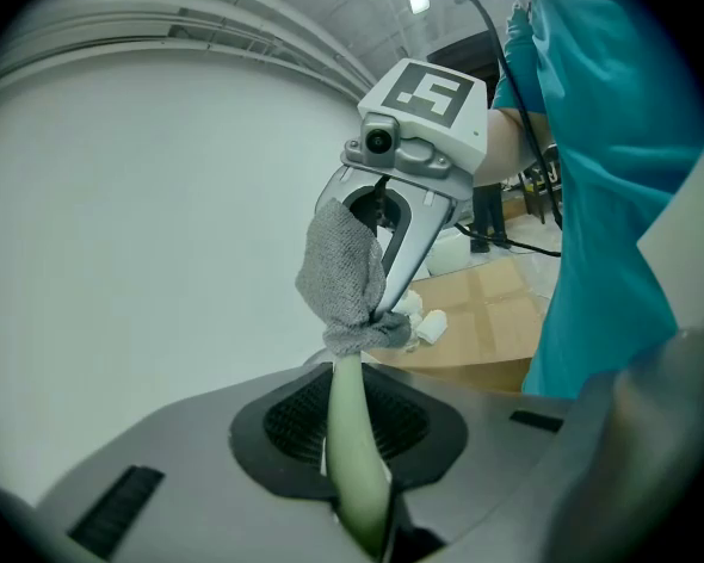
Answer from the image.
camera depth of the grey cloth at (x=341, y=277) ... 10.3 centimeters
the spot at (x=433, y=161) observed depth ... 10.6 centimeters
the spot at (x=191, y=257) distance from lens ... 42.0 centimeters
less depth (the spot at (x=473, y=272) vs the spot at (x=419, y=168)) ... The spot at (x=419, y=168)
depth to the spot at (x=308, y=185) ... 85.3 centimeters
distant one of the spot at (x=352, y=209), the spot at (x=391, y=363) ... The spot at (x=391, y=363)
